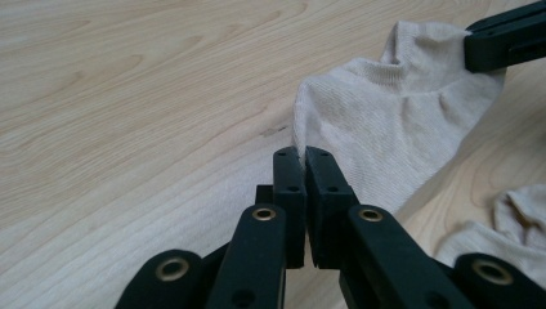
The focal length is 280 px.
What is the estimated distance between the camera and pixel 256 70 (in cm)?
21.2

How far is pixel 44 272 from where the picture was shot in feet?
0.40

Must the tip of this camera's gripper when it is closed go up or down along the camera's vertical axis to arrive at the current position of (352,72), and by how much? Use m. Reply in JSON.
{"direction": "up", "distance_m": 0.057}

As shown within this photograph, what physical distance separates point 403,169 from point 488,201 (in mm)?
65

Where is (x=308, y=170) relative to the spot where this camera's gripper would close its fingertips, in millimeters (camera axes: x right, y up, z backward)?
(2, 2, 18)

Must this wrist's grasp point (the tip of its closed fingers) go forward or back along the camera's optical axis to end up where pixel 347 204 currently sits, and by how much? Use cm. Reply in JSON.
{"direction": "back", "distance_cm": 3.8}

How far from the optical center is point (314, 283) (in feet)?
0.43

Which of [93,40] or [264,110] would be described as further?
[93,40]

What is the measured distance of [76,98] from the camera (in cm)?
17.9

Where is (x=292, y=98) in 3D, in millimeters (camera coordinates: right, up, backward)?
(14, 40, -199)

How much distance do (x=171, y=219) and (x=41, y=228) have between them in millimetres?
59

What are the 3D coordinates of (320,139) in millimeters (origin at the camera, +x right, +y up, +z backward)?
(22, 7, -134)

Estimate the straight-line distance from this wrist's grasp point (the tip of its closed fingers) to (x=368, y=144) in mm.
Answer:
51

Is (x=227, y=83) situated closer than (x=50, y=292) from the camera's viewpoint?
No

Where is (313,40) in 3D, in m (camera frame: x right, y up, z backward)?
(0.035, 0.099, -0.242)

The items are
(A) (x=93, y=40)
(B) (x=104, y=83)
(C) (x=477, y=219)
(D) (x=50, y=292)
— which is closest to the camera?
(D) (x=50, y=292)

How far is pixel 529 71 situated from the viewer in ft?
0.82

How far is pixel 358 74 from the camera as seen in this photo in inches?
6.58

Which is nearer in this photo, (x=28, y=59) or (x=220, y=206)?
(x=220, y=206)

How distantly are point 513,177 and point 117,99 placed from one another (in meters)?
0.26

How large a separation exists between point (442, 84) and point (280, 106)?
0.334ft

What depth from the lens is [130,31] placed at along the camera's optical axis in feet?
0.73

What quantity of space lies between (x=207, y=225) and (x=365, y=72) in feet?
0.41

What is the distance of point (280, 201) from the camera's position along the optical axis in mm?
77

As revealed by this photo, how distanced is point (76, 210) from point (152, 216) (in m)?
0.04

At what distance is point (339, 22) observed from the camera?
0.26 m

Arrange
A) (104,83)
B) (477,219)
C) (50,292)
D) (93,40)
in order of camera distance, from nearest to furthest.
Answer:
(50,292), (477,219), (104,83), (93,40)
